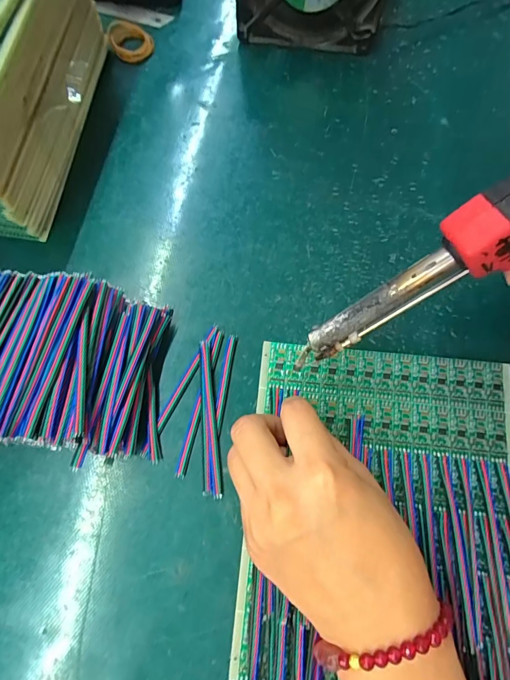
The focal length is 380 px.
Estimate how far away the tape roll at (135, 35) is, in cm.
32.9
